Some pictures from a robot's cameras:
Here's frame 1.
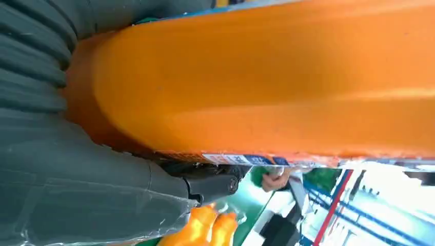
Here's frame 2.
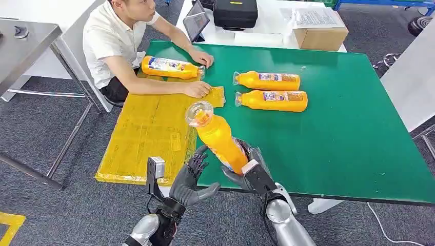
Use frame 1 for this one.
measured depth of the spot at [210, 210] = 40.1 centimeters.
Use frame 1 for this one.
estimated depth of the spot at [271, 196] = 81.5 centimeters.
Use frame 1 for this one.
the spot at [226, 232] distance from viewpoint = 47.7 centimeters.
